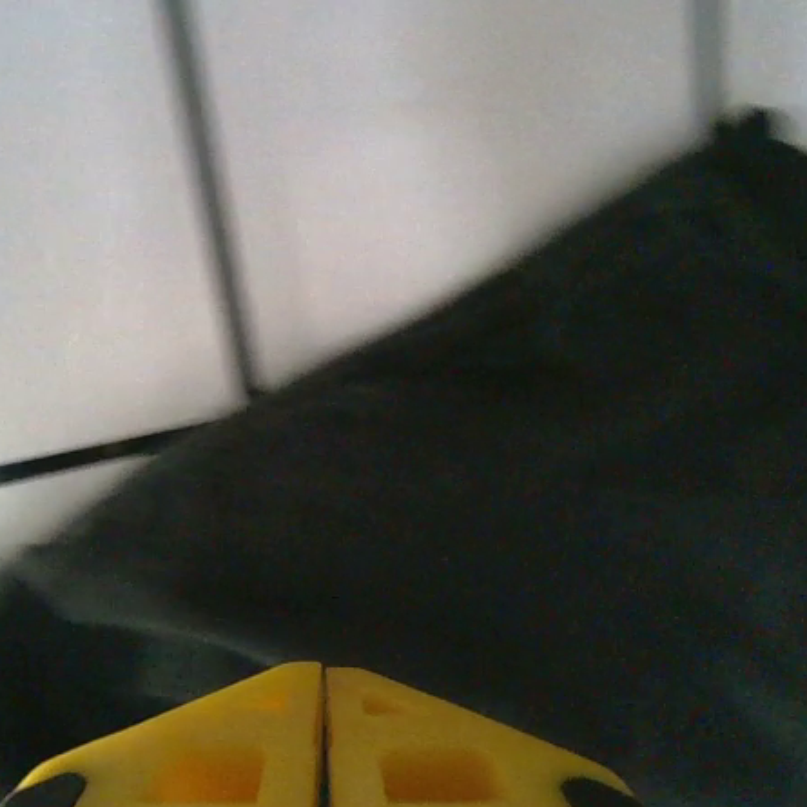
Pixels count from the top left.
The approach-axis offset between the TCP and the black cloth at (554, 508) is 5.6 centimetres.
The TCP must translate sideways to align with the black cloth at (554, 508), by 4.7 centimetres right.
